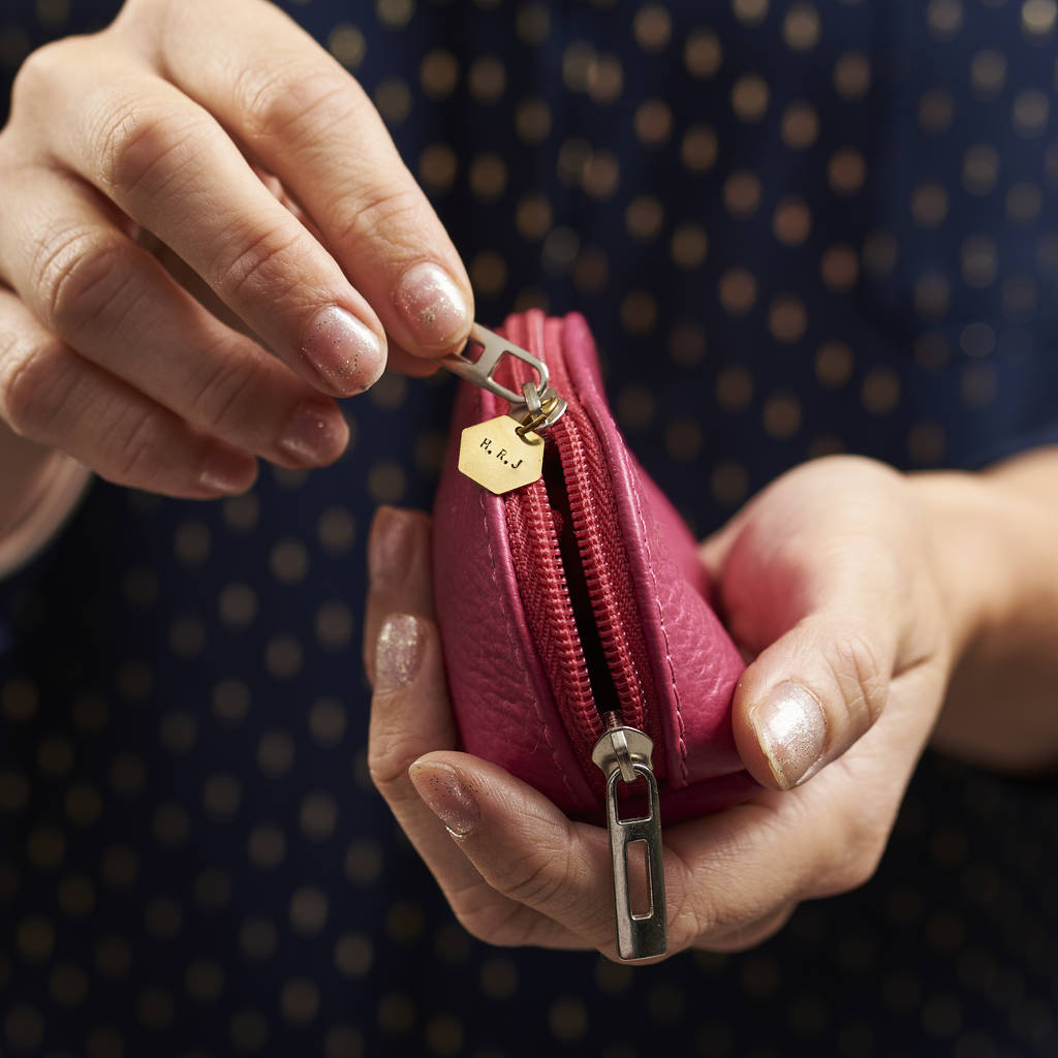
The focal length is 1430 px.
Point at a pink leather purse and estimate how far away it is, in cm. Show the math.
Position in the image: (582, 613)
Opposite edges: (508, 321), (641, 957)
Span in pixels = sqrt((641 - 508)**2 + (957 - 321)**2) = 650 px
True span ~ 9.0 cm
Distance from the camera = focal length * true span / span in pixels = 1430 * 9.0 / 650 = 19.8 cm
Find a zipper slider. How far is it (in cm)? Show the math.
Position in the image: (627, 768)
Opposite edges: (615, 713), (647, 957)
Span in pixels = sqrt((647 - 615)**2 + (957 - 713)**2) = 246 px
True span ~ 3.3 cm
Distance from the camera = focal length * true span / span in pixels = 1430 * 3.3 / 246 = 19.2 cm
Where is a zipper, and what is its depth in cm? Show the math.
Position in the image: (585, 619)
Opposite edges: (522, 317), (659, 953)
Span in pixels = sqrt((659 - 522)**2 + (953 - 317)**2) = 651 px
True span ~ 8.9 cm
Distance from the camera = focal length * true span / span in pixels = 1430 * 8.9 / 651 = 19.5 cm
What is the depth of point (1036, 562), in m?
0.292
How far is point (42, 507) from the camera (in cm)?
28.7
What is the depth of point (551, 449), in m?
0.206
